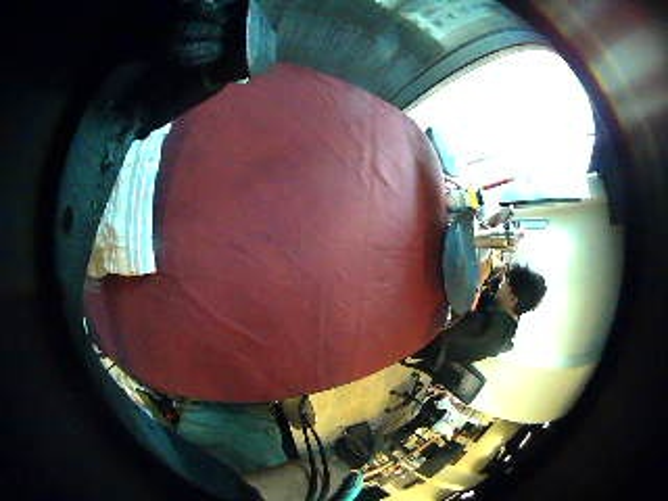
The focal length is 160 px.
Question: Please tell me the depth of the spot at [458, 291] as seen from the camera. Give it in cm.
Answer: Somewhere near 51.2 cm.

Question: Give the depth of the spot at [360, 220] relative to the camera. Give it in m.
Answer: Around 0.347 m.

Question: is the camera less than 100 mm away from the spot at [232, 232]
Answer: No

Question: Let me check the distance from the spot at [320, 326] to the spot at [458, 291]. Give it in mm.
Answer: Looks like 552 mm.

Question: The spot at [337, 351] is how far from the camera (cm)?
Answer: The camera is 31.9 cm from the spot at [337, 351].

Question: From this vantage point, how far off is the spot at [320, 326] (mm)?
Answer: Close to 306 mm.

